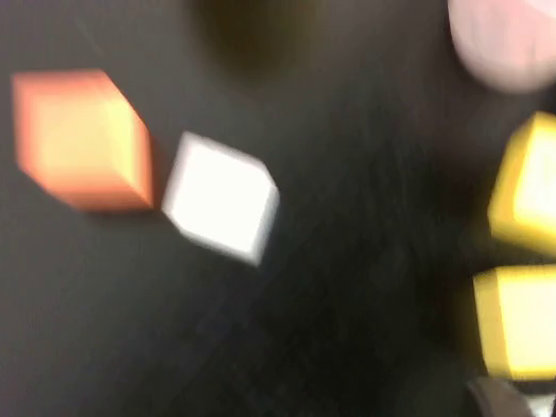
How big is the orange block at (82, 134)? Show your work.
Physical span ≈ 7.0 cm
Endpoints: (79, 72), (86, 209)
Span in the image = √((86 − 79)² + (209 − 72)²) = 137 px
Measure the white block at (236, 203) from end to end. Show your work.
Physical span ≈ 5.3 cm
Endpoints: (170, 178), (273, 218)
Span in the image = √((273 − 170)² + (218 − 178)²) = 110 px
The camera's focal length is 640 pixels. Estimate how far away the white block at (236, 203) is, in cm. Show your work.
Depth = focal length × physical span ÷ span in the image = 640 × 5.3 ÷ 110 = 30.8 cm
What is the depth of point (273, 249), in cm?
30.4
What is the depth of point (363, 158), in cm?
30.8
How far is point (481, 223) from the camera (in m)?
0.30
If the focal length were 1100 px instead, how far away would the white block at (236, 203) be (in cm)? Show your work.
Depth = focal length × physical span ÷ span in the image = 1100 × 5.3 ÷ 110 = 53.0 cm
